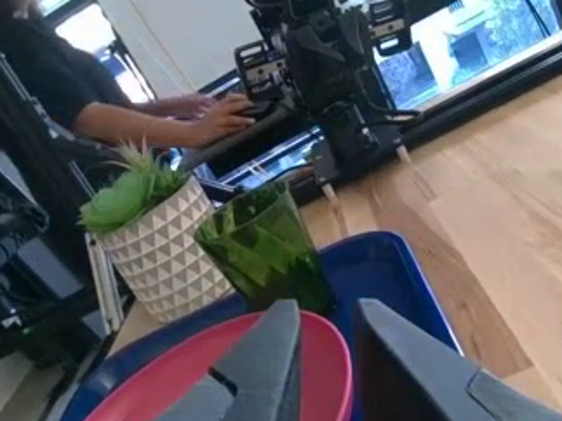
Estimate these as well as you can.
Along the approach axis only, how far from the fingertips to the tray at [369, 267]? (Unit: mm) Roughly is fine. -> 381 millimetres.
is the tray at [369, 267] left of the jaws -> No.
